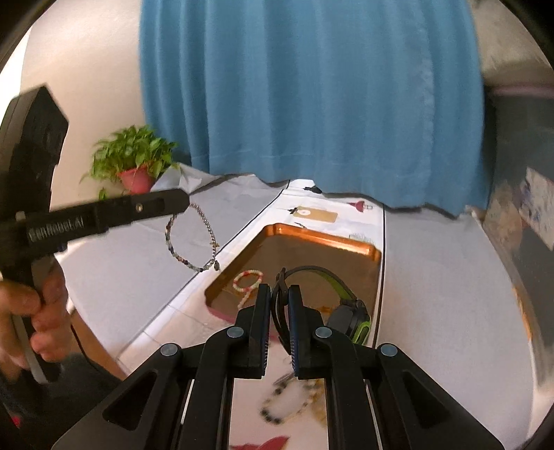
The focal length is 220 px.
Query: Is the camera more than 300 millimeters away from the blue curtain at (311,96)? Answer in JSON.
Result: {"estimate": true}
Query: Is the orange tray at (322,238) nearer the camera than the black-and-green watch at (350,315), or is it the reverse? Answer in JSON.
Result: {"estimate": "black-and-green watch"}
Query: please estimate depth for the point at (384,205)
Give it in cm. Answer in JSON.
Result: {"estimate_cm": 58.9}
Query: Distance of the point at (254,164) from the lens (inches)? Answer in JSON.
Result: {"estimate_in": 29.5}
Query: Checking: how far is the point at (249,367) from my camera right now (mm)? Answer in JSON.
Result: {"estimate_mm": 62}
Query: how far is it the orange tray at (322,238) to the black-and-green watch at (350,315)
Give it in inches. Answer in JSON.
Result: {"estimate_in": 13.1}
